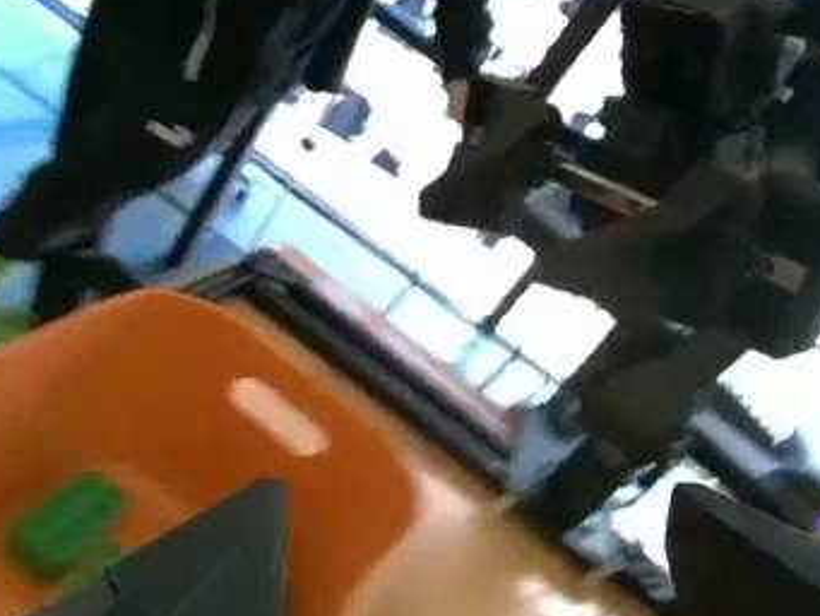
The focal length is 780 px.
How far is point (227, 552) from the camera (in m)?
0.079
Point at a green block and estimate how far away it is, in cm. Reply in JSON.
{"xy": [66, 528], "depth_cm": 36.6}
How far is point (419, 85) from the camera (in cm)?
304.5
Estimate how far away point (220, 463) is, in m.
0.445
